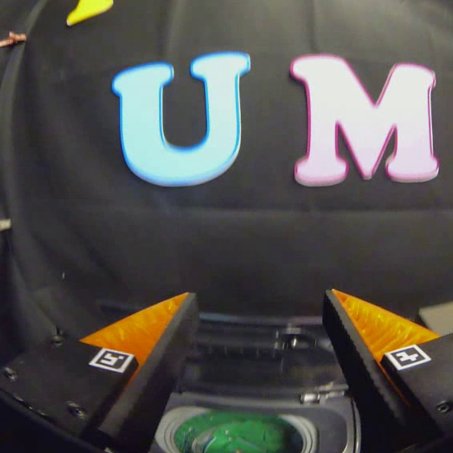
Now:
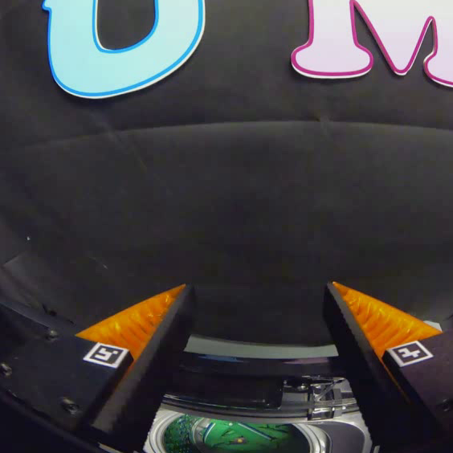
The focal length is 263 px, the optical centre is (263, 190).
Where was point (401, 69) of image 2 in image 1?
[367, 175]
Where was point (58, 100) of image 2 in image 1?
[124, 175]
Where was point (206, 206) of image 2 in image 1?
[231, 265]
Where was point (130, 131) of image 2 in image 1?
[183, 209]
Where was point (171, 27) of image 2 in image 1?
[218, 139]
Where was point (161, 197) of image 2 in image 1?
[199, 257]
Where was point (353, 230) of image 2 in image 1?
[336, 285]
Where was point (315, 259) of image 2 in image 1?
[308, 307]
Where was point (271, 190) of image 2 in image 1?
[278, 256]
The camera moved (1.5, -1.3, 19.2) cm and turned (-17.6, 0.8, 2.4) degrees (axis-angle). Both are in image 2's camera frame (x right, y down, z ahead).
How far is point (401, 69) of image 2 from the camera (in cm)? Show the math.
Match in image 1: (367, 175)
Lens distortion: too large to triangulate
Depth by eye ~ 30.5 cm
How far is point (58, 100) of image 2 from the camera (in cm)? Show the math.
Match in image 1: (124, 175)
Lens distortion: too large to triangulate
Depth by eye ~ 31.2 cm
